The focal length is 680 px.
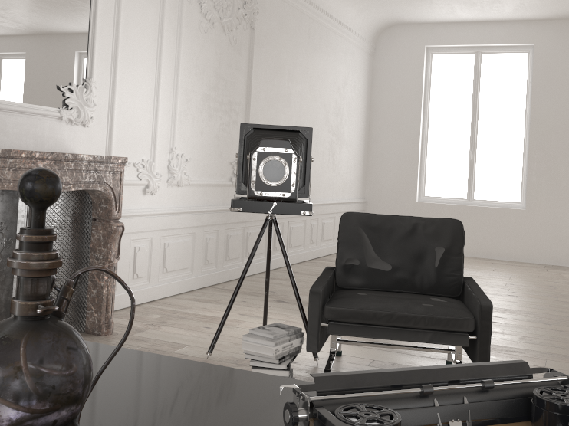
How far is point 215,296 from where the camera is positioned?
6.46 metres

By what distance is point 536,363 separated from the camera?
4.64 metres

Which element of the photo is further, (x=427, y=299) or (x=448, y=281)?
(x=448, y=281)

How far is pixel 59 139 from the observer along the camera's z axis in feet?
15.9

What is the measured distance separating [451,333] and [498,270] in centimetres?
618

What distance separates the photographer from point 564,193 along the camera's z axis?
10.3 meters

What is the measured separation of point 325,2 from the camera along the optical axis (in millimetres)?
9137

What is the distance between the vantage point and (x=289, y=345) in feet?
11.9

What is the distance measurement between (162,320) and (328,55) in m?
5.42

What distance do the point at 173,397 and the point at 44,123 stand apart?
162 inches

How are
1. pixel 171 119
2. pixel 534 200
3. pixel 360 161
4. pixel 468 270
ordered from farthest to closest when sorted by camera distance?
1. pixel 360 161
2. pixel 534 200
3. pixel 468 270
4. pixel 171 119

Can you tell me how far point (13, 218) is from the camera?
469cm

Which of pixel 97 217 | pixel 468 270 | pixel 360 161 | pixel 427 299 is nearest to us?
pixel 427 299

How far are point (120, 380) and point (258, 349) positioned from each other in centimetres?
255

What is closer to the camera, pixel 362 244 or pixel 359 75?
pixel 362 244

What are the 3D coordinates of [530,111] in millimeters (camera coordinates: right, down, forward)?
(3925, -1618, 10604)

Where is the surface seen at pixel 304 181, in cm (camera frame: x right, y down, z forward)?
(14, -22, 471)

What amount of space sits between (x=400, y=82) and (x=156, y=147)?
6440 millimetres

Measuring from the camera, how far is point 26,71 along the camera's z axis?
4516 millimetres

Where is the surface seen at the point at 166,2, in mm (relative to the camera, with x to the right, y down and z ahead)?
(-1034, -1847, 5868)

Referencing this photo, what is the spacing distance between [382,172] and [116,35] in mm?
6920

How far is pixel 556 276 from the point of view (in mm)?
9067

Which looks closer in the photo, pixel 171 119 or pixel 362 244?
pixel 362 244
